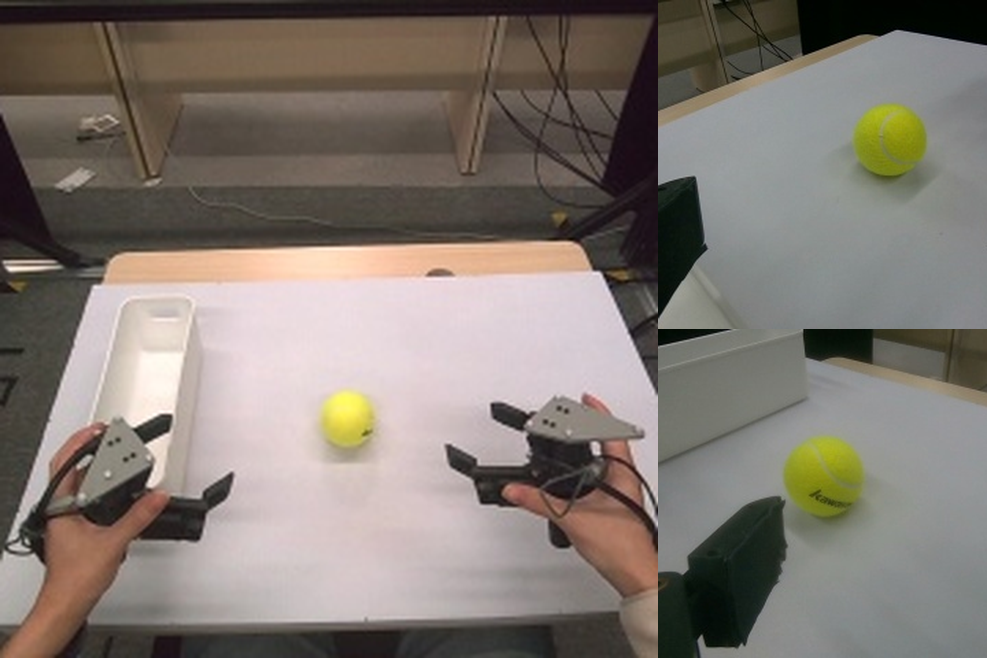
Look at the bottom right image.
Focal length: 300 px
Tell me how wide the ball located at (824,474) is. Tell me briefly.
Answer:
Something like 0.063m.
Which of the bin located at (694,391) and the ball located at (824,474) is the camera farther from? Tell me briefly.
Answer:
Probably the bin.
Distance from the ball located at (824,474) to the bin located at (694,391)? Tell me briefly.
Answer:
Best guess: 0.216m.
